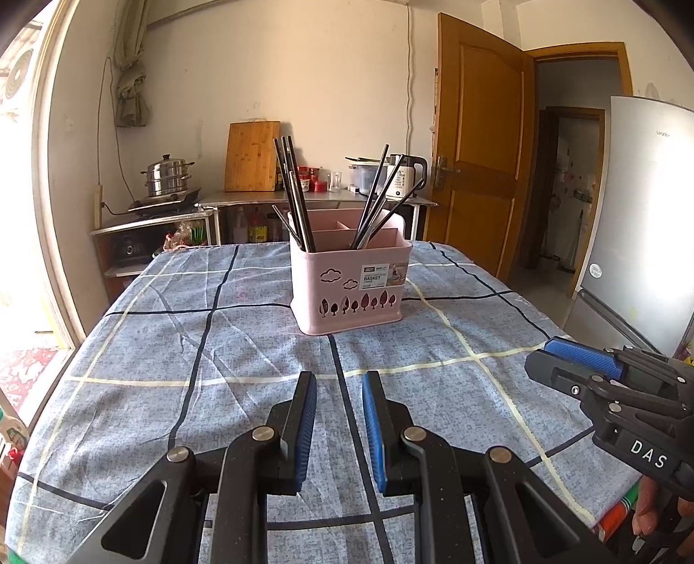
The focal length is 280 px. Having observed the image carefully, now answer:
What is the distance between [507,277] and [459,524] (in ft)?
7.21

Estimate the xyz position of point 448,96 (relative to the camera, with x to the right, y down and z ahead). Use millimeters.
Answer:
(564, -1050, 1263)

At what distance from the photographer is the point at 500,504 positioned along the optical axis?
0.04 m

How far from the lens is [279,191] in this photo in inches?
61.56

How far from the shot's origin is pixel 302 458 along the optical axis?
0.235 ft

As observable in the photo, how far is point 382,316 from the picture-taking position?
1.279 ft

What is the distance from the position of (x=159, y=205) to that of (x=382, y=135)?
1.36 meters

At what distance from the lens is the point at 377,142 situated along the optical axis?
1654mm

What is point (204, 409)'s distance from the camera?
8.87 inches

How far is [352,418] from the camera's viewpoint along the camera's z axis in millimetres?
237

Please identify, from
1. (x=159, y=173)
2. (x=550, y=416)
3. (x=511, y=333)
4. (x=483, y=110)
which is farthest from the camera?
(x=483, y=110)

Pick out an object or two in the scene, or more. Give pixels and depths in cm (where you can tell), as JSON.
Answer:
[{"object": "fridge", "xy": [644, 223]}, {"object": "counter", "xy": [317, 198], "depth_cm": 135.7}, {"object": "table", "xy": [161, 352], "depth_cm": 28.9}, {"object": "stove", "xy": [163, 203], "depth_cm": 112.4}, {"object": "pink utensil basket", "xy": [352, 283], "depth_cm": 34.9}, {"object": "wooden door", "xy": [478, 136], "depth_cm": 138.5}]

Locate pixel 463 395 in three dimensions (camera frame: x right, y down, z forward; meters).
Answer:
(0.124, 0.117, 0.263)

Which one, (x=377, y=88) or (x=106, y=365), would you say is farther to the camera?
(x=377, y=88)

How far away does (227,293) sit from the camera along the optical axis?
0.43 m

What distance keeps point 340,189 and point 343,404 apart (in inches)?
62.95

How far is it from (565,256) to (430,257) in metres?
3.70

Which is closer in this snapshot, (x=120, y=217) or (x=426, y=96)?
(x=120, y=217)
